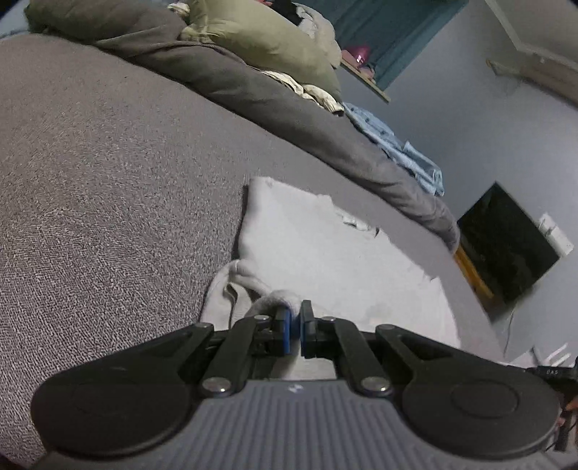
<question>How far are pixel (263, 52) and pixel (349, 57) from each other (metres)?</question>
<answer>about 1.903m</answer>
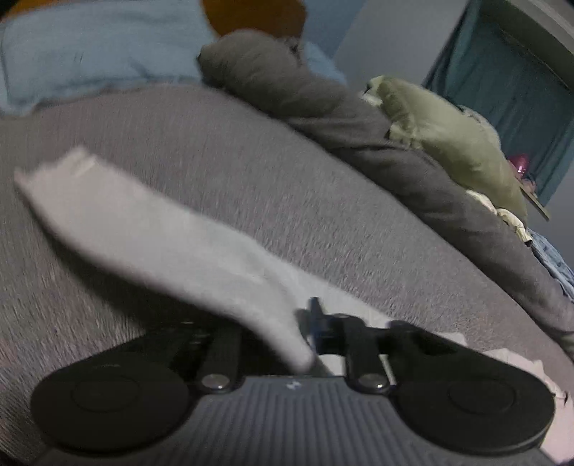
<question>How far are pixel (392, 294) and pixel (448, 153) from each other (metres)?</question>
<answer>about 0.543m</answer>
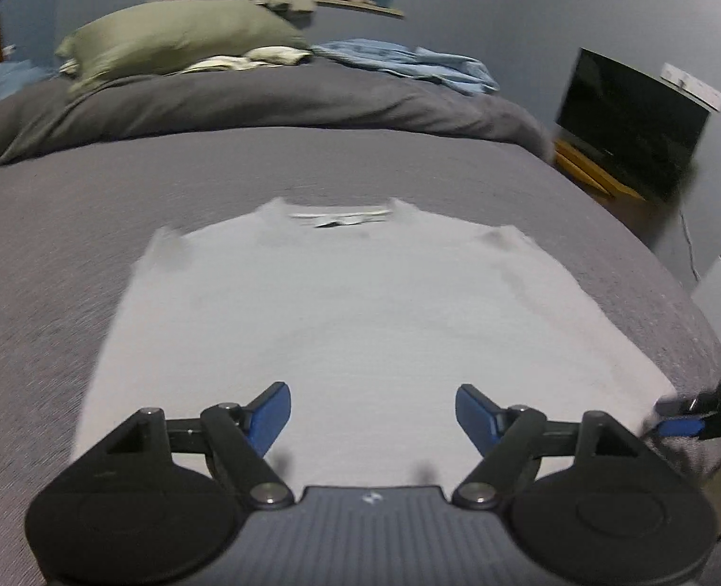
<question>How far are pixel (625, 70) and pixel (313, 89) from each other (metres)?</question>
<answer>about 1.502m</answer>
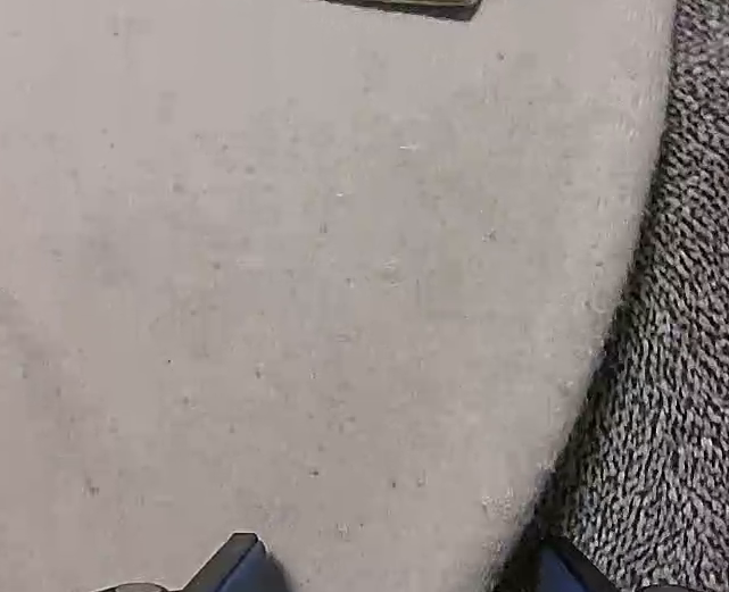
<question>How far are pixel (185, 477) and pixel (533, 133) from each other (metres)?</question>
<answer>about 0.102m</answer>
